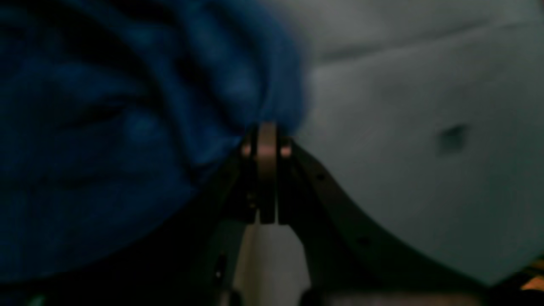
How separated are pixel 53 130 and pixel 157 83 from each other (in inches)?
2.59

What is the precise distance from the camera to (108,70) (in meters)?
0.13

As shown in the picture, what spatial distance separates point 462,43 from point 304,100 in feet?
0.41

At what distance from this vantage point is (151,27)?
0.448 ft

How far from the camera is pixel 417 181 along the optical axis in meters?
0.15

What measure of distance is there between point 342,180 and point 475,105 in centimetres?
11.0

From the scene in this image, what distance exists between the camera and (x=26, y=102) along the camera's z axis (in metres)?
0.13

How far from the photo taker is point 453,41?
6.44 inches

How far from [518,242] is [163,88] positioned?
9.45 inches

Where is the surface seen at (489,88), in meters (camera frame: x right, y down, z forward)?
(0.153, -0.046, 0.161)

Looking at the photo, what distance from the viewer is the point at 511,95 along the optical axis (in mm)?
163

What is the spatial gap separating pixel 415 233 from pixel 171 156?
0.497 ft

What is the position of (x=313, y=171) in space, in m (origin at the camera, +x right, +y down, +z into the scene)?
(0.014, 0.006, 0.082)

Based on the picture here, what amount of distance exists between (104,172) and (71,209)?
2.7 centimetres

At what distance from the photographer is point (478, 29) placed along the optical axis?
16.8 cm

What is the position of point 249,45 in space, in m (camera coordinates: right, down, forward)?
(-0.013, -0.062, 0.134)

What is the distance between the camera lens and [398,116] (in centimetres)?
15.1

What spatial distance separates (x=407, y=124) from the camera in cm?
15.1
